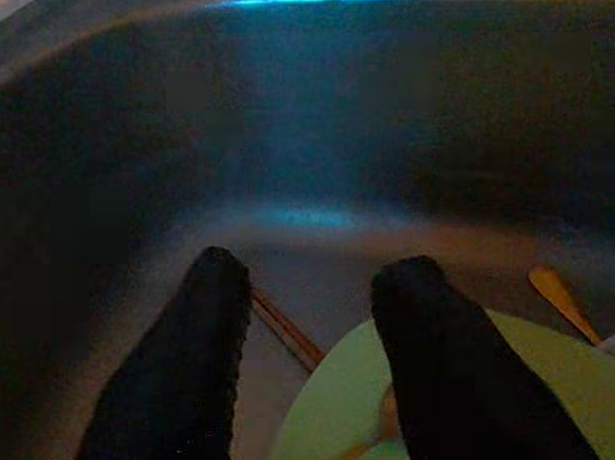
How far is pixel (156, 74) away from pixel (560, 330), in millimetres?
Approximately 284 millimetres
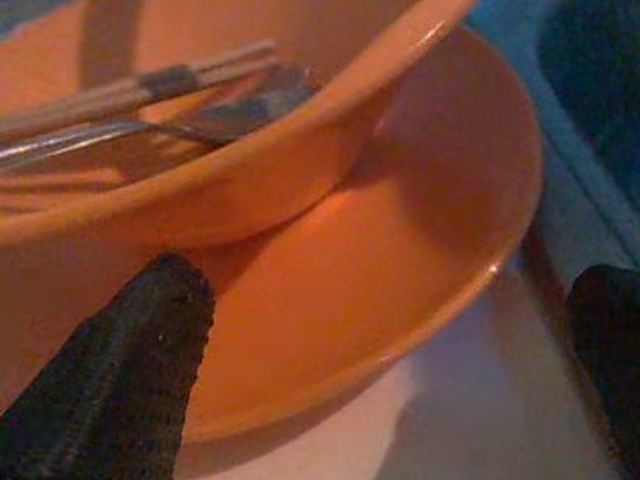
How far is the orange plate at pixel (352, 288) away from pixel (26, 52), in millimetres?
Approximately 152 millimetres
